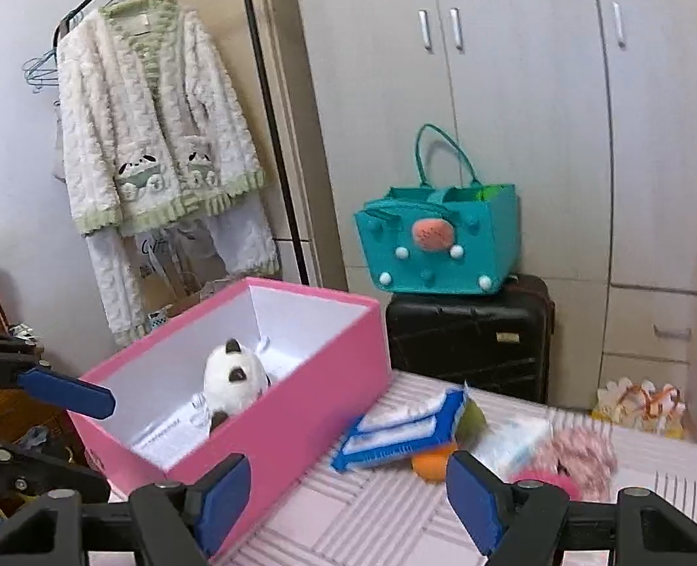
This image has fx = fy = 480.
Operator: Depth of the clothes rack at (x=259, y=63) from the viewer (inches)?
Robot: 38.2 in.
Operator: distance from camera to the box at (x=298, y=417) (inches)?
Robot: 16.5 in from the camera.
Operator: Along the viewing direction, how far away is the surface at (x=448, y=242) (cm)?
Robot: Depth: 97.4 cm.
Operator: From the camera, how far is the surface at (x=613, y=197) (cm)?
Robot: Roughly 96.5 cm.
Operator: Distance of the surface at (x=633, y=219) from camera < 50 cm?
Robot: No.
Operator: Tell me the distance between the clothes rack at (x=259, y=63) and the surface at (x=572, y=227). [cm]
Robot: About 78.3 cm.
